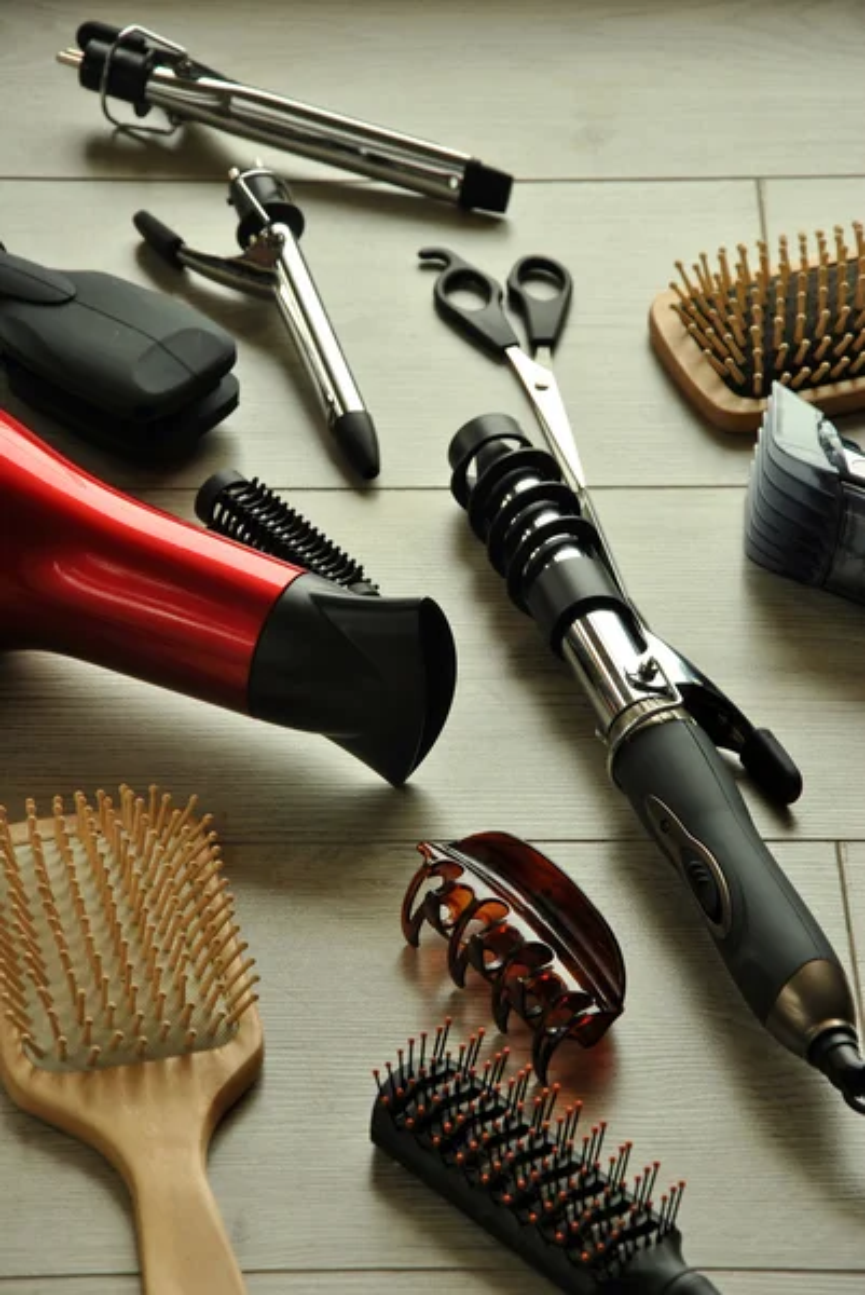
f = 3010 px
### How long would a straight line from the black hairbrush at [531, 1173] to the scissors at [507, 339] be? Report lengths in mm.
about 369 millimetres

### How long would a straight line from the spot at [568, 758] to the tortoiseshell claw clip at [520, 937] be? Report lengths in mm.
about 96 millimetres

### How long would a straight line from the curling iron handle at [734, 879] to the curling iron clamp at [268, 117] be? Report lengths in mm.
about 420 millimetres

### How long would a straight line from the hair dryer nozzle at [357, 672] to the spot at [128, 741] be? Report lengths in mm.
about 92 millimetres

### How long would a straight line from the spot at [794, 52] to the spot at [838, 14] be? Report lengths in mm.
about 32 millimetres

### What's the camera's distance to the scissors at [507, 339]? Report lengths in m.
about 1.110 metres

